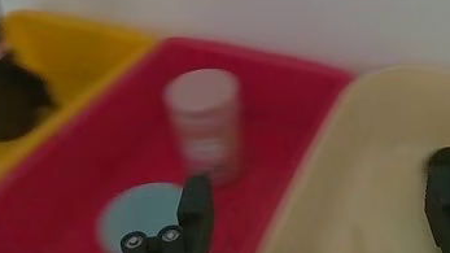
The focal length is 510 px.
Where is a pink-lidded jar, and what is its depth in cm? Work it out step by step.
Pixel: (200, 99)
Endpoints: (174, 126), (239, 126)
Apparent span = 239 - 174 = 65 px
Real span ≈ 4.7 cm
Distance = focal length * real span / apparent span = 510 * 4.7 / 65 = 36.9 cm
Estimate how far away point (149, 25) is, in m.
0.504
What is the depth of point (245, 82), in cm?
44.4
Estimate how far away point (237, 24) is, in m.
0.466
